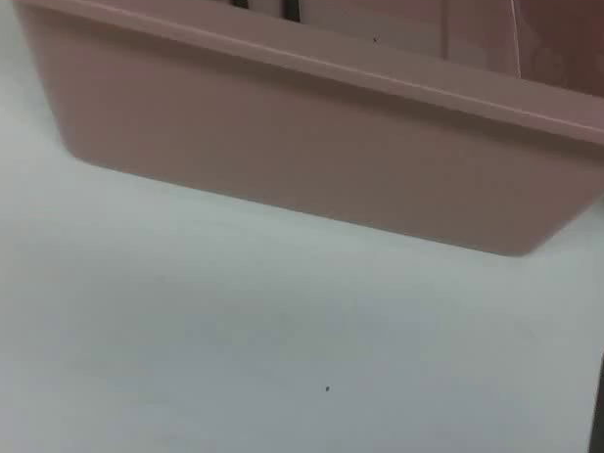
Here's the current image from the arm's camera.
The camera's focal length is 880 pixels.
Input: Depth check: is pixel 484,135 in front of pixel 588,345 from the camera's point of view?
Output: Yes
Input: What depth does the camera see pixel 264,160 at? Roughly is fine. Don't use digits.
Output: Two hundred sixty-eight millimetres
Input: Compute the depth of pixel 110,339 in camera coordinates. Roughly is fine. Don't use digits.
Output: Two hundred forty-nine millimetres
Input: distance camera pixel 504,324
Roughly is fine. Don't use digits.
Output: Two hundred eighty-four millimetres
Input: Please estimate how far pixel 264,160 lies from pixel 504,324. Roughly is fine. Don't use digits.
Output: Ninety-four millimetres
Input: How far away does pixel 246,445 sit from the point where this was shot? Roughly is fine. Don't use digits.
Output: Two hundred thirty-six millimetres
